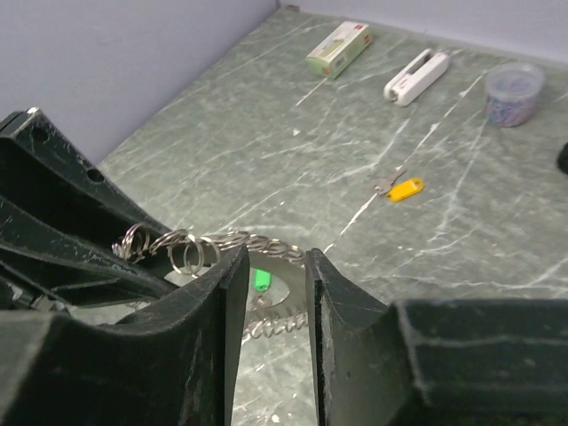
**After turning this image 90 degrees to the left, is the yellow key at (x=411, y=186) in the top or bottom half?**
Top

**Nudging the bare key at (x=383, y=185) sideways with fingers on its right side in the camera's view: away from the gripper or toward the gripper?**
Toward the gripper

